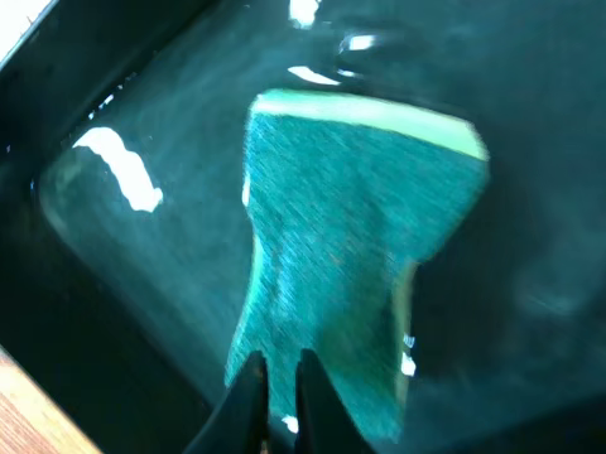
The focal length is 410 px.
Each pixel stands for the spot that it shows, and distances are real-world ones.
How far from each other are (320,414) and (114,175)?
0.351ft

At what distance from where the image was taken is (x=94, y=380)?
0.438ft

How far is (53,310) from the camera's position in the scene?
0.14m

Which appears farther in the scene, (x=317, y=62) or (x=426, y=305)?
(x=426, y=305)

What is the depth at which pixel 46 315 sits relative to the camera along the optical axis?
132mm

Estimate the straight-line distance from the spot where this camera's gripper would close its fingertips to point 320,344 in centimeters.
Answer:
2.0

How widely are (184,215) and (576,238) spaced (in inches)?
4.72

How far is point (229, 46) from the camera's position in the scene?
0.383 ft

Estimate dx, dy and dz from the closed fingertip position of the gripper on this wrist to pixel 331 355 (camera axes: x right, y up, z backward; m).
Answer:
(0.013, -0.001, -0.017)

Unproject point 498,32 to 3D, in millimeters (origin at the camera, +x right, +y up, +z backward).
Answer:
(50, 50, -107)

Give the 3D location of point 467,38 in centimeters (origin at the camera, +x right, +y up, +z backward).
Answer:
(4.3, 4.9, -10.8)

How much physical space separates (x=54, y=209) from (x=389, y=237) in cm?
11.7

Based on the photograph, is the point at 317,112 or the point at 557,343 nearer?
the point at 317,112

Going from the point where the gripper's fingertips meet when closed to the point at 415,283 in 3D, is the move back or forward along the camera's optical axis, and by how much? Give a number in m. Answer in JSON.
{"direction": "forward", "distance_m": 0.038}

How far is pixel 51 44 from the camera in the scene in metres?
0.09

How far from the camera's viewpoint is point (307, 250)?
106 millimetres

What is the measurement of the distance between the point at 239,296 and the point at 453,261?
7.2 centimetres

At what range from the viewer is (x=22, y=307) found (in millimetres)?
126

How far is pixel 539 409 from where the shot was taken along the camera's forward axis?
0.465 ft

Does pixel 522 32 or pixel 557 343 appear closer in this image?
pixel 522 32

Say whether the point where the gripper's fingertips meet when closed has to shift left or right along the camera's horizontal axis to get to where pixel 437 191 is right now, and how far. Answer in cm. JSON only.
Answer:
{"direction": "right", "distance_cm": 3.7}

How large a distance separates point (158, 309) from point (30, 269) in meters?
0.04

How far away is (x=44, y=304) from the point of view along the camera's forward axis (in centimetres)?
13.3

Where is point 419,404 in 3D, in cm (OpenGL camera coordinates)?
(4.2, -6.4, -14.8)

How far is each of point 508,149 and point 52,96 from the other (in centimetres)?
12.6
